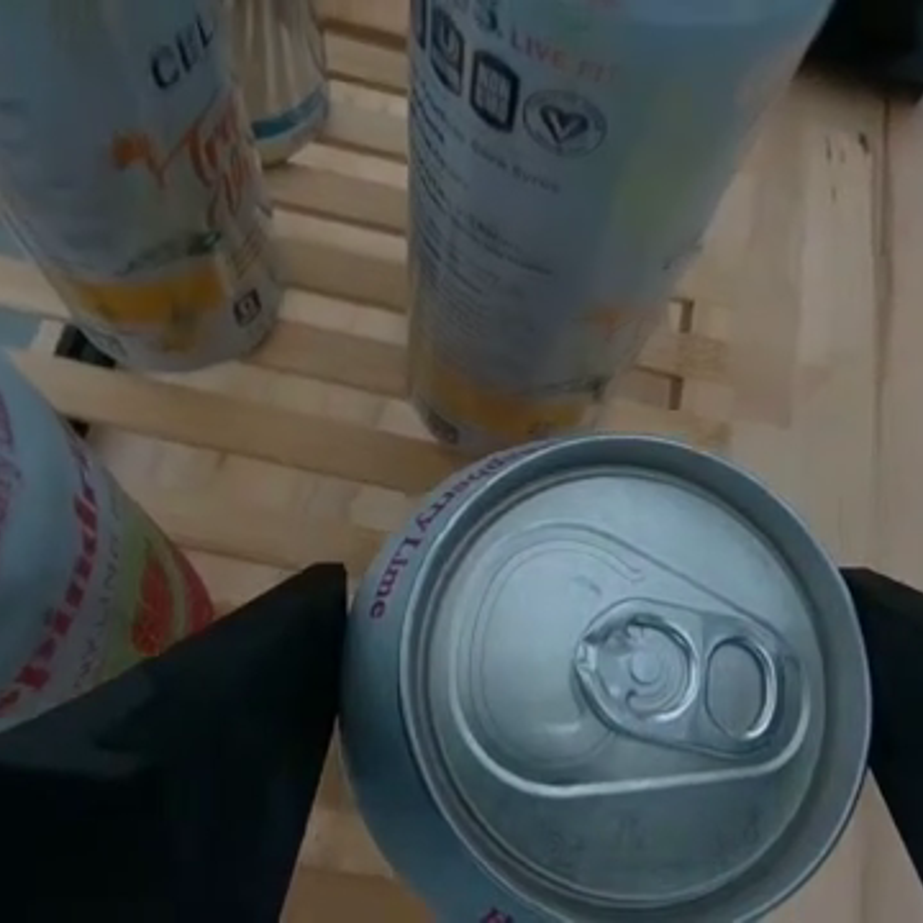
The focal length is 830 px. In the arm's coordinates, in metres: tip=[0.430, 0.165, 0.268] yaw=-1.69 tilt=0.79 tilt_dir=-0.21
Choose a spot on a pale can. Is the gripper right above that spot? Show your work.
Pale can: at (80, 101)
Going straight down, the gripper lands at: (610, 614)
Offset right in the image: about -0.083 m
Offset up in the image: about 0.081 m
Image right, in the arm's axes = (cos(yaw), sin(yaw)) = (cos(-1.69), sin(-1.69)) = (-0.119, -0.993)
Image up, in the arm's axes = (-sin(yaw), cos(yaw)) = (0.993, -0.119)
Move = offset right * image right + offset up * image up = -0.083 * (-0.119, -0.993) + 0.081 * (0.993, -0.119) = (0.090, 0.073) m
Target = tip + move = (0.430, 0.165) + (0.090, 0.073) = (0.520, 0.238) m
Length of the move = sqrt(0.090^2 + 0.073^2) = 0.116 m
Lined up (within 0.02 m)? 0.116 >= 0.02, so no
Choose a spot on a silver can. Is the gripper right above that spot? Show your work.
Silver can: at (285, 119)
Going straight down, the gripper lands at: (610, 614)
Offset right in the image: about -0.075 m
Offset up in the image: about 0.164 m
Image right, in the arm's axes = (cos(yaw), sin(yaw)) = (cos(-1.69), sin(-1.69)) = (-0.119, -0.993)
Image up, in the arm's axes = (-sin(yaw), cos(yaw)) = (0.993, -0.119)
Move = offset right * image right + offset up * image up = -0.075 * (-0.119, -0.993) + 0.164 * (0.993, -0.119) = (0.172, 0.055) m
Target = tip + move = (0.430, 0.165) + (0.172, 0.055) = (0.602, 0.220) m
Length of the move = sqrt(0.172^2 + 0.055^2) = 0.181 m
Lined up (within 0.02 m)? 0.181 >= 0.02, so no
